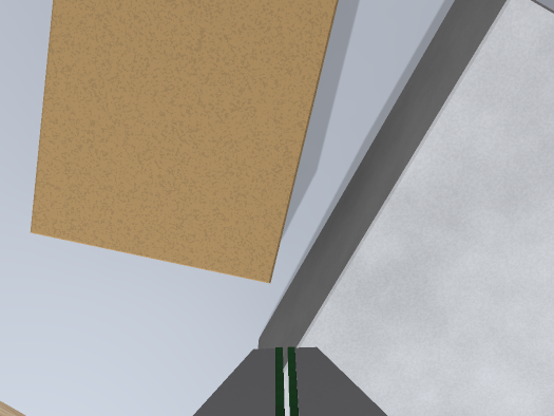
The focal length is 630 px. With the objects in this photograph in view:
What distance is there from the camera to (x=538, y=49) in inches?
7.17

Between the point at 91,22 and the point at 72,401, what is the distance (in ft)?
0.587

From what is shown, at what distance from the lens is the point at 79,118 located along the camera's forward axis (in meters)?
0.228

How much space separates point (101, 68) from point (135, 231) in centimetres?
6.2

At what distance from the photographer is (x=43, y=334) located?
28.9 centimetres

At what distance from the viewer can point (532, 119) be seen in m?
0.189

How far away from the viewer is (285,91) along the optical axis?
0.223 m

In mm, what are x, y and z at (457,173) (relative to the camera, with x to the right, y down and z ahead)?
(56, -11, 195)

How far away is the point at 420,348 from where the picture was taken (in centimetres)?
21.6

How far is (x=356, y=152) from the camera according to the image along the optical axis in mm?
256

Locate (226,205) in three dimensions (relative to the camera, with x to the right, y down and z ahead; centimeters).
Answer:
(-1.9, -0.1, 23.8)

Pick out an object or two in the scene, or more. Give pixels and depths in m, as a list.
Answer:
- box (182, 101): 0.225 m

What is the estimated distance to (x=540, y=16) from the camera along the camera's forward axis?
17.9cm

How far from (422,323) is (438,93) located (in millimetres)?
76
